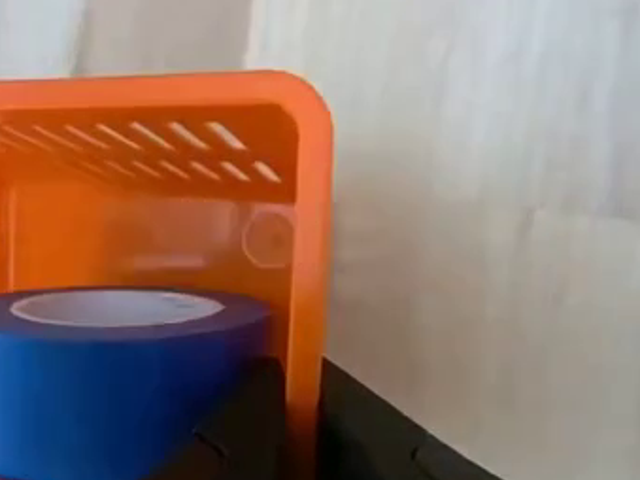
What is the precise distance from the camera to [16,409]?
0.091 m

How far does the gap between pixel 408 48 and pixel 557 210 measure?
4.7cm

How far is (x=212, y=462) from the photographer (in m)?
0.064

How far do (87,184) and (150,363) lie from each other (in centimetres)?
7.3

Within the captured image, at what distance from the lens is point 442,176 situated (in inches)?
5.51

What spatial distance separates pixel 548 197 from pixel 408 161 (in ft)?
0.097

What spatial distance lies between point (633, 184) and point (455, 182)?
3.3 cm

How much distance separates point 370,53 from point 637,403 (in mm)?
92

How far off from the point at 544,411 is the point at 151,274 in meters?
0.094

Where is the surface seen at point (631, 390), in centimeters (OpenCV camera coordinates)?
(6.2, 3.0, 13.0)

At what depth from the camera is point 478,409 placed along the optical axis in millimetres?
138

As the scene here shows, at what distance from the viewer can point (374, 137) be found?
144 millimetres

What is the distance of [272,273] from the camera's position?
14.2 centimetres

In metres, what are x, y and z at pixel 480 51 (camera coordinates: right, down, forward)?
(0.033, -0.040, 0.138)

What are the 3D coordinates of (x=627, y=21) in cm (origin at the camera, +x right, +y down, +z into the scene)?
(5.9, -4.2, 13.1)

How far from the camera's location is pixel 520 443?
0.136 m

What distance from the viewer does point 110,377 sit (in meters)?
0.091

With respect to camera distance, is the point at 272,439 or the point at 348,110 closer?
the point at 272,439

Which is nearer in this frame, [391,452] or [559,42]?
[391,452]

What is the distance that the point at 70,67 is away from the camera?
16.6 centimetres
